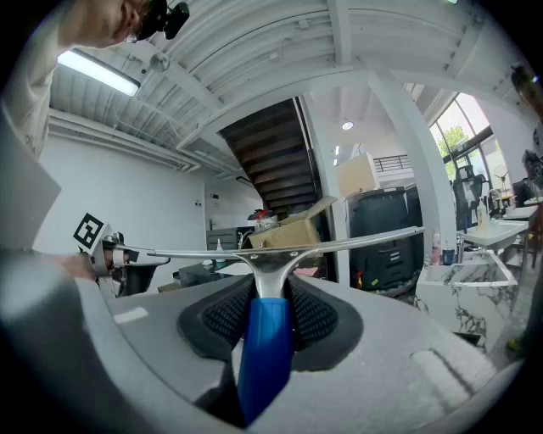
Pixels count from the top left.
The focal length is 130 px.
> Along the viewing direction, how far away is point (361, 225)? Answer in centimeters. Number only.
102
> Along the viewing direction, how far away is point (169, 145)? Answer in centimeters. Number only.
192
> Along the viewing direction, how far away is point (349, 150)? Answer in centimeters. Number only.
509
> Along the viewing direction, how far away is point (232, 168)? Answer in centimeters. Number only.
300
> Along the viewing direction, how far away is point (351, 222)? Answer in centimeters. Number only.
112
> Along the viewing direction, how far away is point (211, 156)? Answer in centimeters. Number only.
236
